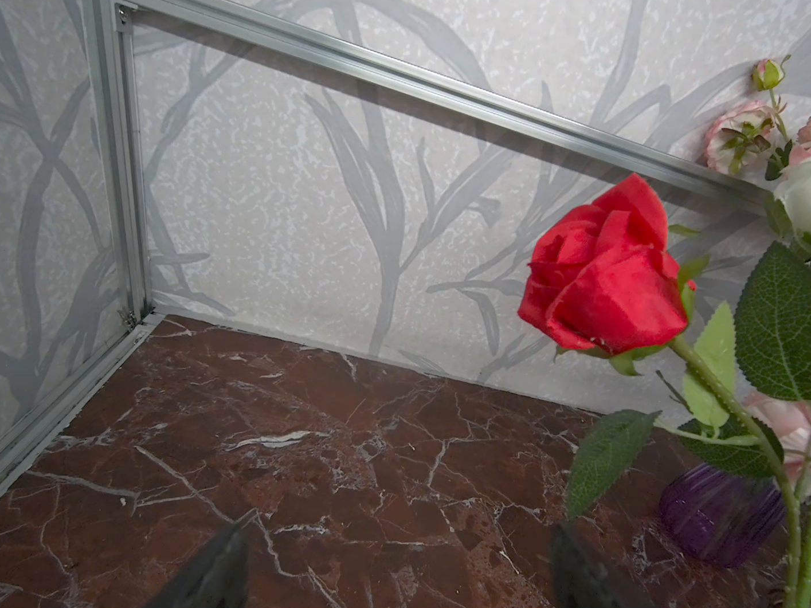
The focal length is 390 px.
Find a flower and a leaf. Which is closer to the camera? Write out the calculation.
Flower: at (600, 297), depth ~ 11.8 cm
Leaf: at (791, 330), depth ~ 17.3 cm
Depths: 11.8 < 17.3
Closer to the camera: flower
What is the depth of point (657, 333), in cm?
11.9
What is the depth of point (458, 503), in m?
0.475
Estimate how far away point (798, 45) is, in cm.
45.6
